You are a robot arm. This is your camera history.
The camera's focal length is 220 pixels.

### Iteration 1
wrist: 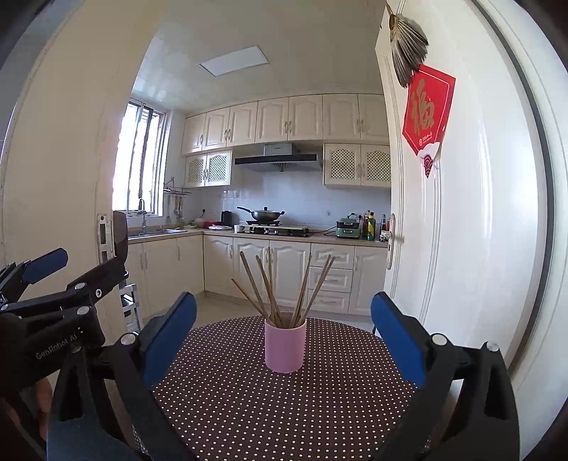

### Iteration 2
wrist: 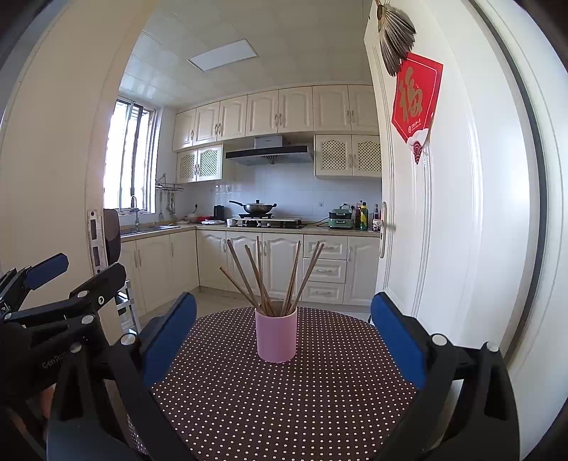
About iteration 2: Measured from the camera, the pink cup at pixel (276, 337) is 1.2 feet away.
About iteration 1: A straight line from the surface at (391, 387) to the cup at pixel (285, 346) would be 0.7 feet long.
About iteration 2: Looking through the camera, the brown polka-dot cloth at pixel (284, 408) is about 0.8 feet away.
